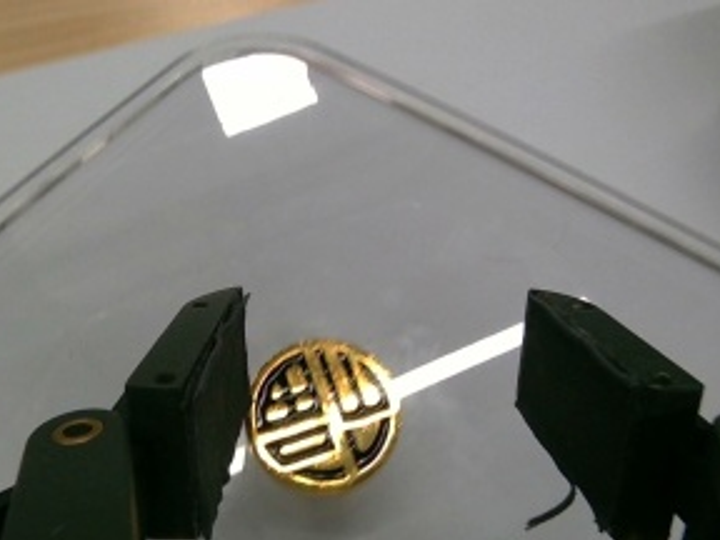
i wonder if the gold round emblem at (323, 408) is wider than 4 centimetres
no
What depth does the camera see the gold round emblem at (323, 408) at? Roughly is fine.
4 inches
